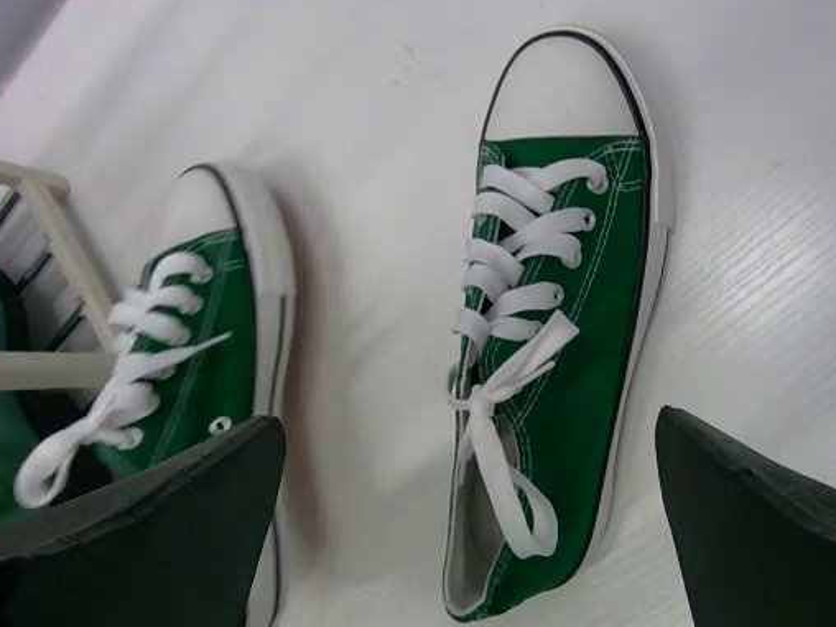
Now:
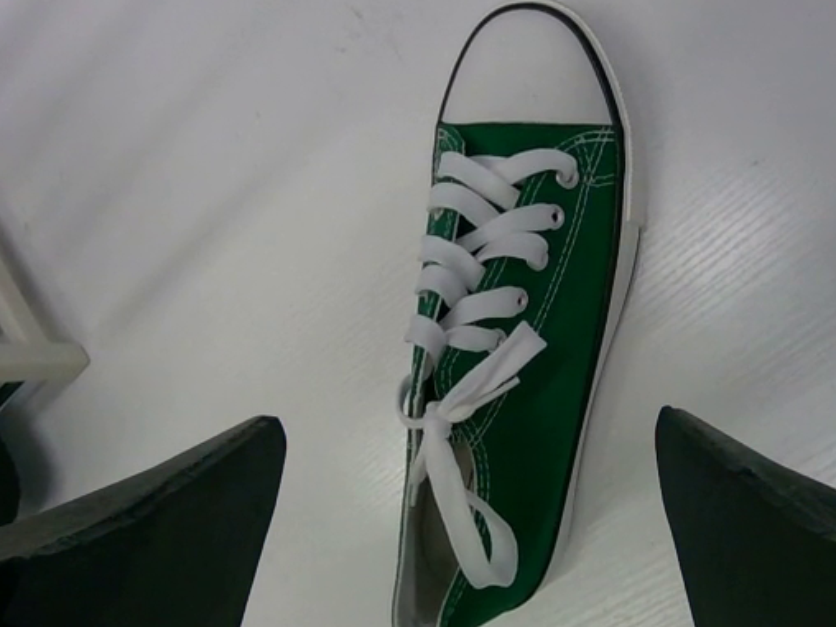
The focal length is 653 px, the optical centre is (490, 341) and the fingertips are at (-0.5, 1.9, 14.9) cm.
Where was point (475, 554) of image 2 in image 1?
[519, 527]
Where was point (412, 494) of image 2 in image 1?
[460, 473]
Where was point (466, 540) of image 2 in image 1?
[510, 514]
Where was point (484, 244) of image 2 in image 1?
[523, 245]
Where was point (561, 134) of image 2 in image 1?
[592, 145]
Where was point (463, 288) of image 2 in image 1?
[504, 284]
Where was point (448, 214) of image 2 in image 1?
[490, 220]
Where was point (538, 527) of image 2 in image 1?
[578, 507]
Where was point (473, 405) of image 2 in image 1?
[513, 386]
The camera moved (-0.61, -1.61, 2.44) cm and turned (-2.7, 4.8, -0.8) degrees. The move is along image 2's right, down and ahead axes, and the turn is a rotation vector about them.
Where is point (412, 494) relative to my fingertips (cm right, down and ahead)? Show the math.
Match in image 1: (460, 473)
Lens distortion: small
Corrected for the turn = (460, 473) rotated by (2.7, -4.8, 0.8) degrees = (404, 441)
Parallax in y = 441 − 494 = -53 px
Pixels from centre = 441 − 341 = 100 px
Depth = (focal length × move down − pixels from centre × move ahead) ÷ parallax = (653 × (-1.61) − 100 × 2.44) ÷ (-53) = (-1051.33 − 244) ÷ (-53) = -1295.33 ÷ (-53) = 24.4 cm
Right of the camera = (x − centre x) × depth ÷ focal length = (412 − 490) × 24.4 ÷ 653 = -2.9 cm
Down from the camera = (y − centre y) × depth ÷ focal length = (494 − 341) × 24.4 ÷ 653 = 5.7 cm
From the fingertips = (right, down, depth) − fingertips = (-2.9, 5.7, 24.4) − (-0.5, 1.9, 14.9) = (-2.4, 3.8, 9.5) cm
Would the fingertips close on that exact spot? no
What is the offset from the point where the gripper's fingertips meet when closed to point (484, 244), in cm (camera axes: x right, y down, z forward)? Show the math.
Match in image 1: (523, 245)
Lens distortion: small
Corrected for the turn = (523, 245) rotated by (2.7, -4.8, 0.8) degrees = (470, 213)
Parallax in y = 213 − 244 = -31 px
Pixels from centre = 213 − 341 = -128 px
Depth = (focal length × move down − pixels from centre × move ahead) ÷ parallax = (653 × (-1.61) − (-128) × 2.44) ÷ (-31) = (-1051.33 − (-312.32)) ÷ (-31) = -739.01 ÷ (-31) = 23.8 cm
Right of the camera = (x − centre x) × depth ÷ focal length = (484 − 490) × 23.8 ÷ 653 = -0.2 cm
Down from the camera = (y − centre y) × depth ÷ focal length = (244 − 341) × 23.8 ÷ 653 = -3.5 cm
From the fingertips = (right, down, depth) − fingertips = (-0.2, -3.5, 23.8) − (-0.5, 1.9, 14.9) = (0.3, -5.4, 8.9) cm
Would the fingertips close on that exact spot? no
